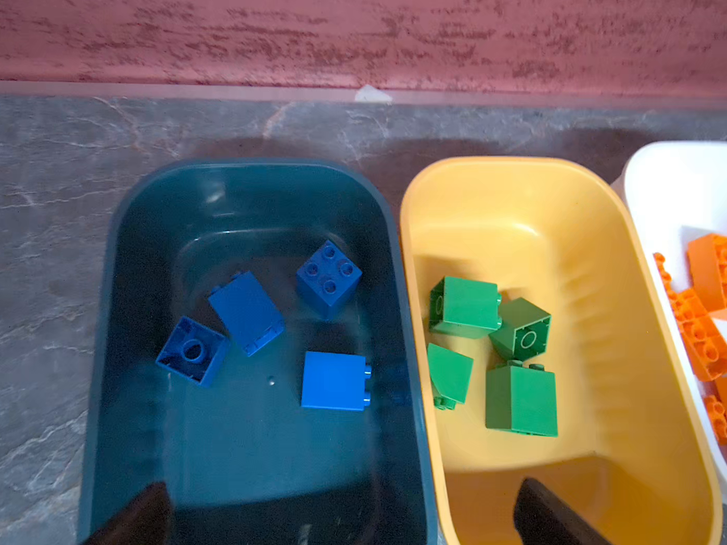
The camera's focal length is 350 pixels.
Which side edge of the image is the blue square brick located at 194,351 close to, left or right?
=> left
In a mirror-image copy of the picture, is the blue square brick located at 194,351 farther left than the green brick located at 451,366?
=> no
